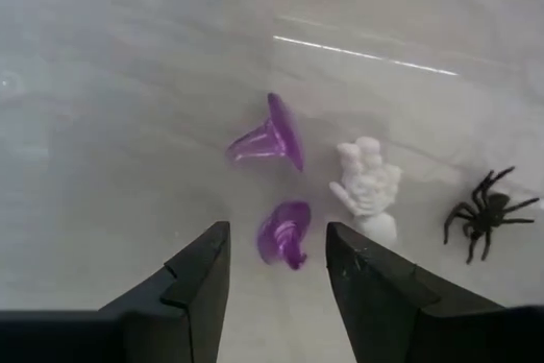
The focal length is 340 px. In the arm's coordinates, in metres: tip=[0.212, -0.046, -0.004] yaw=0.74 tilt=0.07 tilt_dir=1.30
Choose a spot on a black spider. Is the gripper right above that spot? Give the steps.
Black spider: at (484, 215)
Where the gripper would land: (284, 236)
Offset right in the picture ≈ 0.072 m
Offset up in the picture ≈ 0.003 m
Picture right, in the arm's axes = (cos(yaw), sin(yaw)) = (cos(0.74), sin(0.74)) = (0.738, 0.674)
Picture up, in the arm's axes = (-sin(yaw), cos(yaw)) = (-0.674, 0.738)
Move = offset right * picture right + offset up * picture up = 0.072 * (0.738, 0.674) + 0.003 * (-0.674, 0.738) = (0.051, 0.051) m
Target = tip + move = (0.212, -0.046) + (0.051, 0.051) = (0.263, 0.005) m
Distance to move = sqrt(0.051^2 + 0.051^2) = 0.072 m
Lined up (within 0.02 m)? 0.072 >= 0.02, so no
